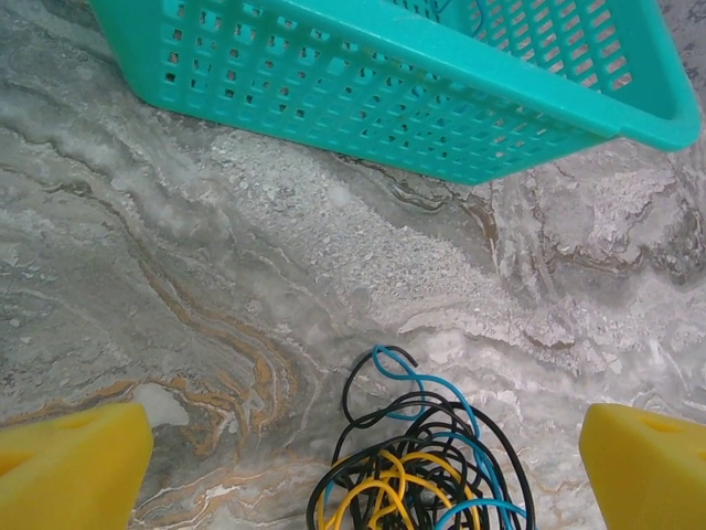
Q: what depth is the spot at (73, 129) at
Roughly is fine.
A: 17 centimetres
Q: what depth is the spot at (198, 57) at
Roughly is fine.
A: 15 centimetres
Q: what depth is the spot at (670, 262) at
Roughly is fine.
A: 33 centimetres
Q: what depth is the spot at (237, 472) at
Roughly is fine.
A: 16 centimetres
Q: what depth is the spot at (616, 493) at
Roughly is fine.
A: 8 centimetres
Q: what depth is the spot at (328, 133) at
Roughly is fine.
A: 20 centimetres
